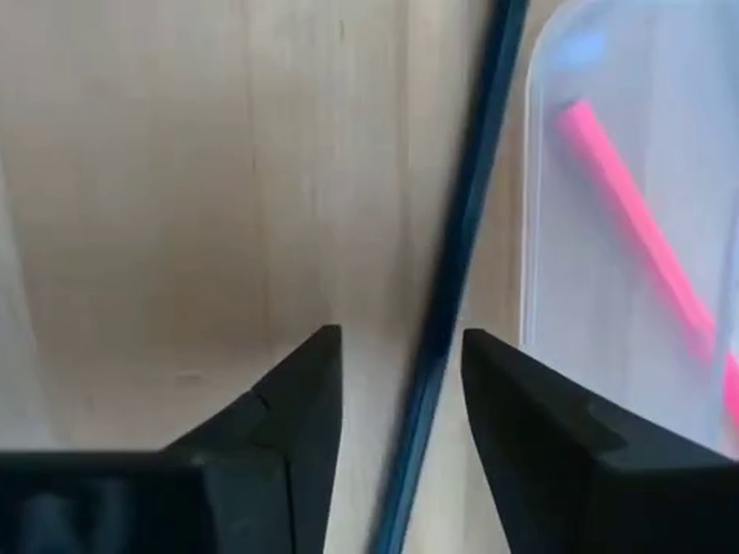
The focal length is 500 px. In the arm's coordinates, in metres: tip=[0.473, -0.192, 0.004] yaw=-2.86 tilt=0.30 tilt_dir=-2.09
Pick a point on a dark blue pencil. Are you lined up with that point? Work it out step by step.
Dark blue pencil: pixel (448, 293)
Where the gripper would land: (385, 352)
Gap right in the picture ≈ 0.015 m
Gap up in the picture ≈ 0.013 m
Picture right, in the arm's axes = (cos(yaw), sin(yaw)) = (cos(-2.86), sin(-2.86)) = (-0.961, -0.278)
Picture up, in the arm's axes = (-sin(yaw), cos(yaw)) = (0.278, -0.961)
Move = gap right * picture right + gap up * picture up = 0.015 * (-0.961, -0.278) + 0.013 * (0.278, -0.961) = (-0.011, -0.017) m
Goal = tip + move = (0.473, -0.192) + (-0.011, -0.017) = (0.462, -0.209) m
Length of the move = sqrt((-0.011)^2 + (-0.017)^2) = 0.02025 m
Lined up (within 0.02 m)? 0.02025 >= 0.02, so no
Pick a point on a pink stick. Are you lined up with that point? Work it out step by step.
Pink stick: pixel (656, 270)
Where the gripper would land: (385, 352)
Gap right in the picture ≈ 0.073 m
Gap up in the picture ≈ 0.017 m
Picture right, in the arm's axes = (cos(yaw), sin(yaw)) = (cos(-2.86), sin(-2.86)) = (-0.961, -0.278)
Picture up, in the arm's axes = (-sin(yaw), cos(yaw)) = (0.278, -0.961)
Move = gap right * picture right + gap up * picture up = 0.073 * (-0.961, -0.278) + 0.017 * (0.278, -0.961) = (-0.065, -0.037) m
Goal = tip + move = (0.473, -0.192) + (-0.065, -0.037) = (0.408, -0.229) m
Length of the move = sqrt((-0.065)^2 + (-0.037)^2) = 0.075 m
Lined up (within 0.02 m)? 0.075 >= 0.02, so no
